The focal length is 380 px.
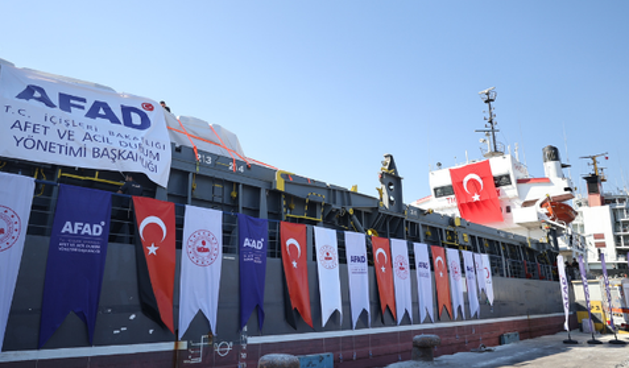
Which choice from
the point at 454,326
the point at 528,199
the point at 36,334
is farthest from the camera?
the point at 528,199

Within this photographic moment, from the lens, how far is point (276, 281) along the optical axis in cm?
1119

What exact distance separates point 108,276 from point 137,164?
2.96 meters

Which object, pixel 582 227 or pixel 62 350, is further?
pixel 582 227

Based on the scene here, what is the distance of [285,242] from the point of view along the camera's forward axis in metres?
11.6

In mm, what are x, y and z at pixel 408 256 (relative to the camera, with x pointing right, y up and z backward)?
(3986, -3168, -16557)

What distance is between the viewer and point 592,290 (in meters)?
31.0

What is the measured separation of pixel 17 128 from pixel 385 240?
40.8 ft

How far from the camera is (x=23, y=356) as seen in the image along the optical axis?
6.23 metres

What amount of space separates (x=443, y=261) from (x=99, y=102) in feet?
52.6

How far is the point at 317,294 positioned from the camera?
12290 millimetres

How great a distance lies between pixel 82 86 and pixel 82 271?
4841mm

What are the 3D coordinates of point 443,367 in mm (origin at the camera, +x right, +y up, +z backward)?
(4087, -5870, -12084)

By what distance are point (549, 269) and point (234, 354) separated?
31529 mm

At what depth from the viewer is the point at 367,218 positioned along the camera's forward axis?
17005mm

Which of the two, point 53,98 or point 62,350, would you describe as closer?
point 62,350

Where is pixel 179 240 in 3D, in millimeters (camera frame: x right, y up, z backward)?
(-3576, -1509, -9711)

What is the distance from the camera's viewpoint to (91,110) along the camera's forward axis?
9096 mm

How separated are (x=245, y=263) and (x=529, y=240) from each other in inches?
1055

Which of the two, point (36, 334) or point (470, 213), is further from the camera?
point (470, 213)

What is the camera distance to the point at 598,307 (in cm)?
3013

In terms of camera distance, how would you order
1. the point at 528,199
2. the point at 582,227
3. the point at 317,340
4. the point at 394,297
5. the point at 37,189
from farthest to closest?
the point at 582,227, the point at 528,199, the point at 394,297, the point at 317,340, the point at 37,189

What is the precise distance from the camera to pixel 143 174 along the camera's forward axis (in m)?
9.90
